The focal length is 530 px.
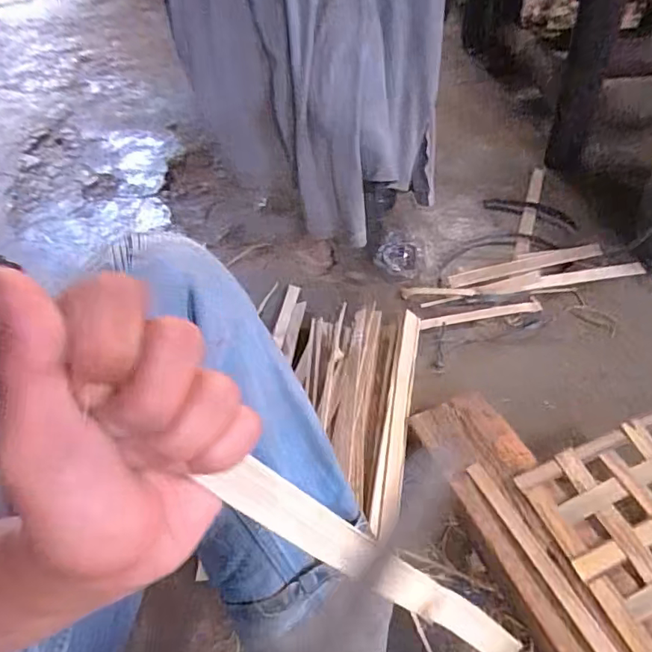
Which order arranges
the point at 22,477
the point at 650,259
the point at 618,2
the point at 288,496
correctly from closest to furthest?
the point at 22,477 < the point at 288,496 < the point at 650,259 < the point at 618,2

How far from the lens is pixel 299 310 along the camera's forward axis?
91.8 centimetres

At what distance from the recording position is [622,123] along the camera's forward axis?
1110mm

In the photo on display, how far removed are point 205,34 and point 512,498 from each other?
759 millimetres

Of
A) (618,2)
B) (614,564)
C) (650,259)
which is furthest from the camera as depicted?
(618,2)

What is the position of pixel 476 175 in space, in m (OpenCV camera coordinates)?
(0.346, -0.336, 1.179)

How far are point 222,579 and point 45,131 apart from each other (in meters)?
1.429

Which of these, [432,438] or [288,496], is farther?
[432,438]

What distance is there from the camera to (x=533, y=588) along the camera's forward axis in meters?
0.513

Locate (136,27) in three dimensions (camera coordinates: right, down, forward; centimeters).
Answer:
(-64.0, -102.4, 194.3)

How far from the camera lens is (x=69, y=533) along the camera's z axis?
0.172 meters

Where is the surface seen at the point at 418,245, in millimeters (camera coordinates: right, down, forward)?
(174, -144, 955)

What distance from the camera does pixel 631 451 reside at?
58.6 cm

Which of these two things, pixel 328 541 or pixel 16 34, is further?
pixel 16 34

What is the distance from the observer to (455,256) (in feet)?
3.182

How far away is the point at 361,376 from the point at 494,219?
0.488m

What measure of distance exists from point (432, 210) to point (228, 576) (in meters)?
0.829

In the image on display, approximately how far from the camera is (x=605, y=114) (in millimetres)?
1119

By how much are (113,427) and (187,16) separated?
76.8cm

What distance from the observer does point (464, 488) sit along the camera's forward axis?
60.3 cm

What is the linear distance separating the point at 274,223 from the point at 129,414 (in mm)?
1002

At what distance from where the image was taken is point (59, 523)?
0.558 feet

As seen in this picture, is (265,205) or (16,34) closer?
(265,205)
